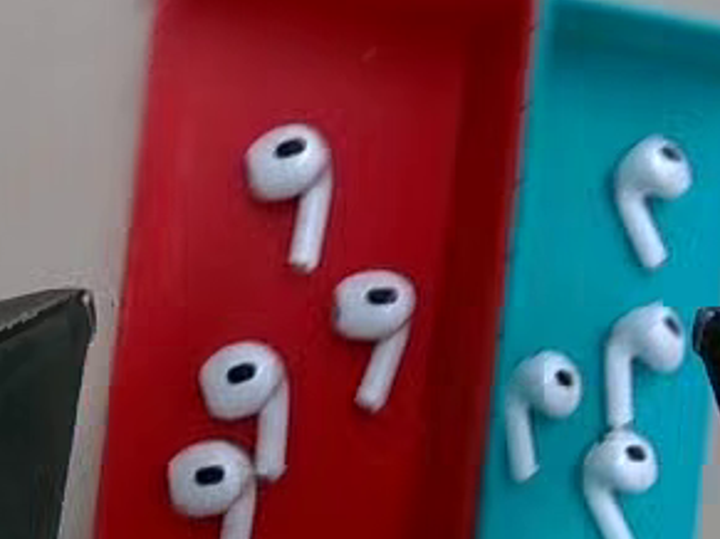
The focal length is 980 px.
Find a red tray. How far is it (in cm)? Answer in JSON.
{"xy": [399, 55], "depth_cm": 22.1}
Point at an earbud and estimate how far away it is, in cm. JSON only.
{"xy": [377, 302], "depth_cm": 21.5}
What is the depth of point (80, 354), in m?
0.102
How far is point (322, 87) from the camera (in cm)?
21.8
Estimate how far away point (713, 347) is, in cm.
9.9
